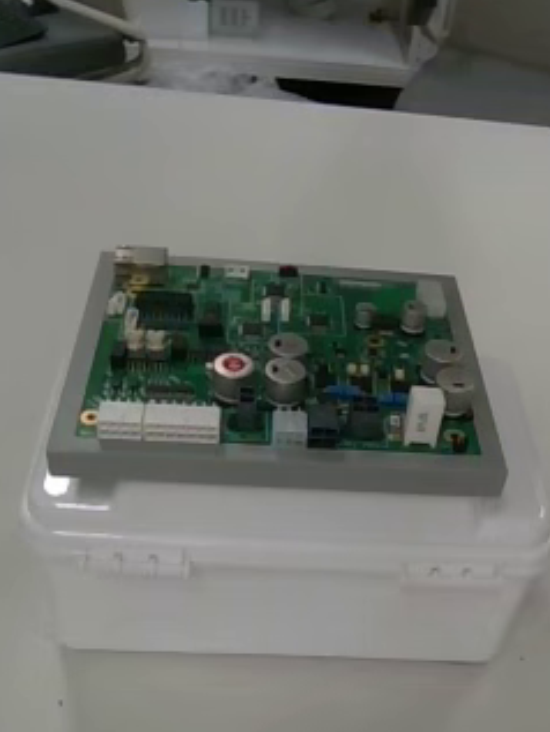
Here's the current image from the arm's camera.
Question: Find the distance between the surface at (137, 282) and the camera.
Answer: About 47.8 centimetres.

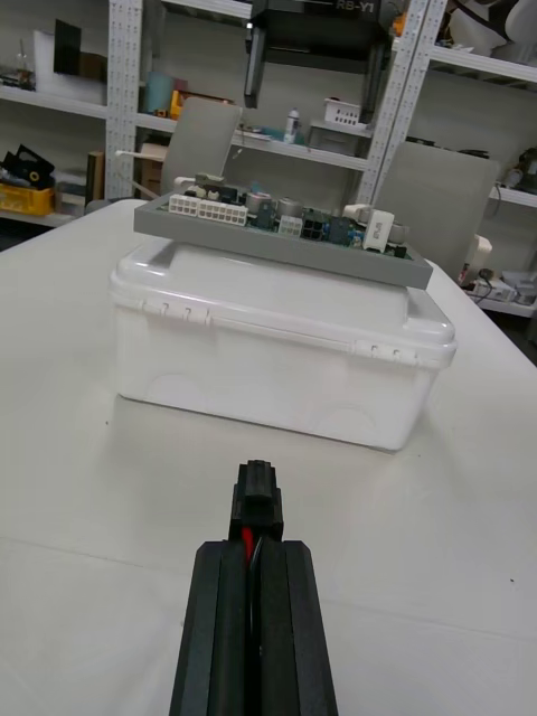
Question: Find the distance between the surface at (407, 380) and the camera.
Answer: About 31.9 centimetres.

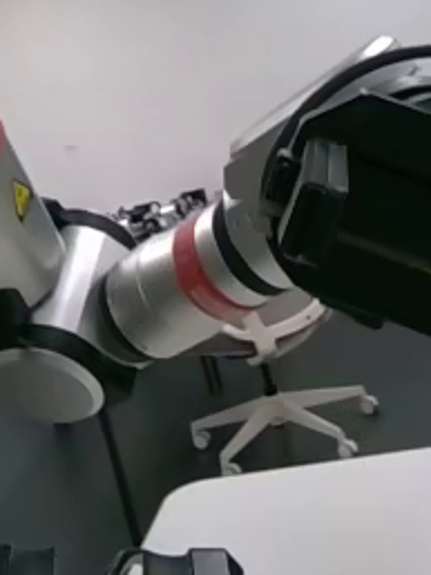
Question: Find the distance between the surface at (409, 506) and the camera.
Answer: About 103.5 centimetres.

